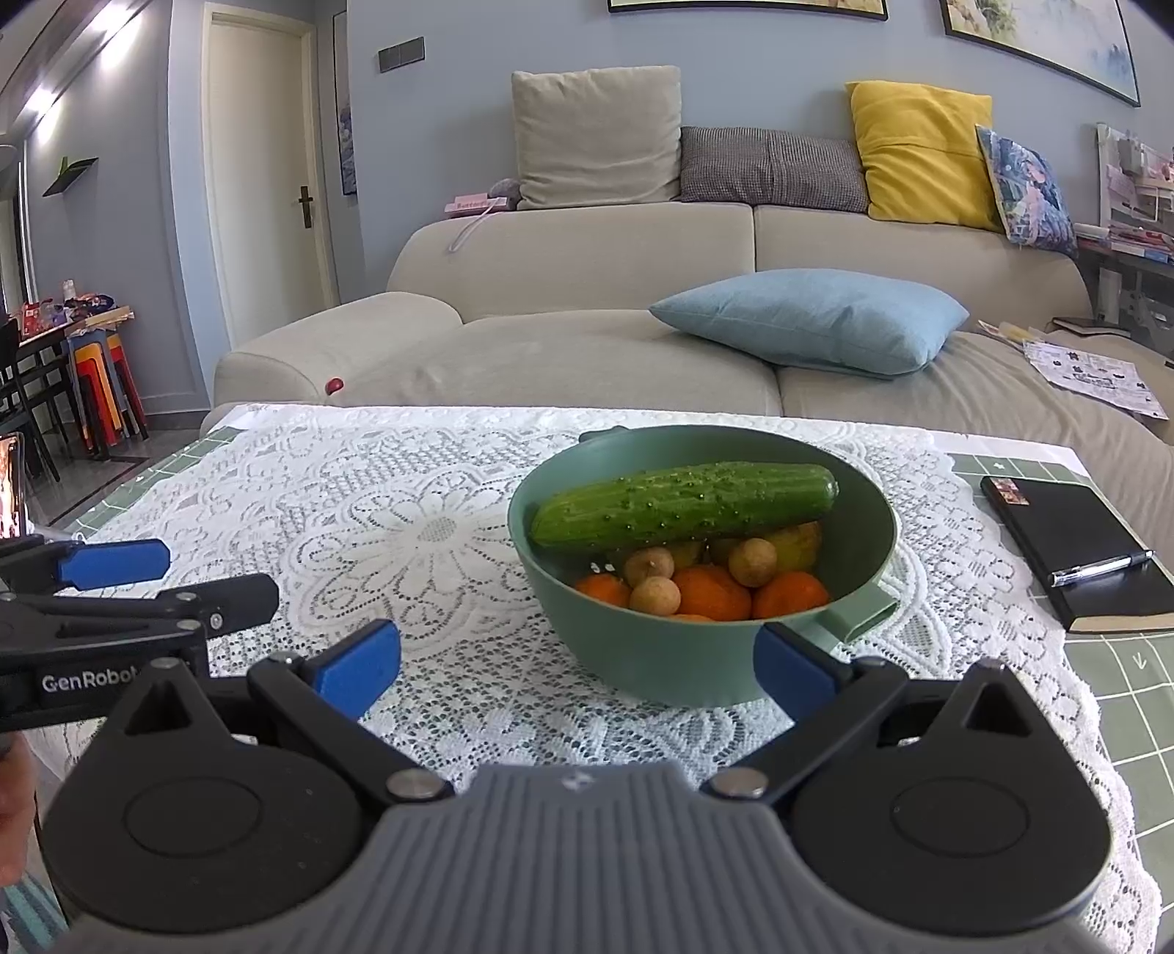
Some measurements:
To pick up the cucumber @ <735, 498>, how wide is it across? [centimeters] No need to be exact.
approx. 4 cm
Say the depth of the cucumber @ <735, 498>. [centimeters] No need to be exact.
approx. 26 cm
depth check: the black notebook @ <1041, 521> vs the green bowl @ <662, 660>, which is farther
the black notebook
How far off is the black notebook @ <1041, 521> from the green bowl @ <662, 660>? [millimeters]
approx. 370 mm
